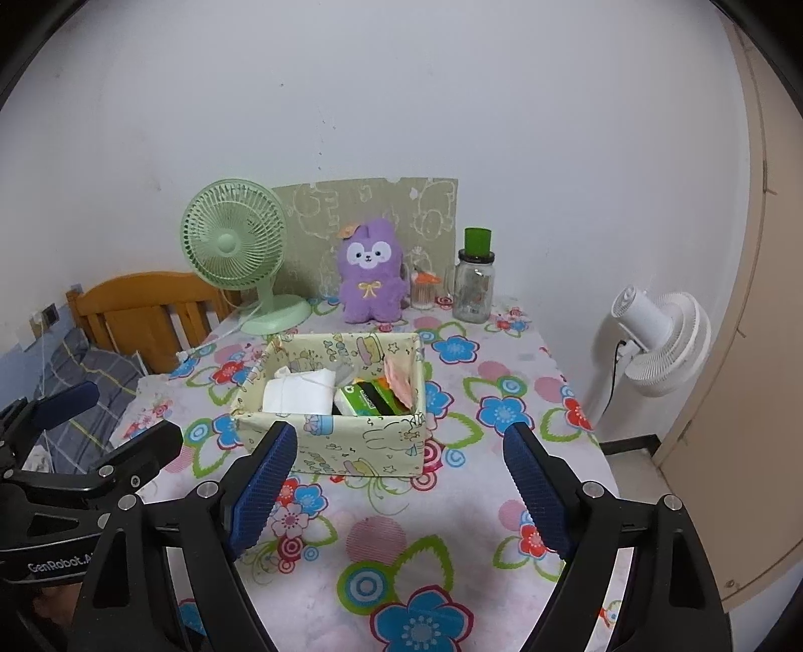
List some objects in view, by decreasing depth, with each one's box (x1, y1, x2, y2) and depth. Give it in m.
1. purple plush toy: [338, 218, 408, 323], 0.598 m
2. glass jar: [452, 249, 495, 323], 0.571 m
3. green desk fan: [181, 179, 311, 335], 0.450 m
4. green packet: [334, 378, 410, 416], 0.327 m
5. patterned storage box: [231, 333, 427, 477], 0.281 m

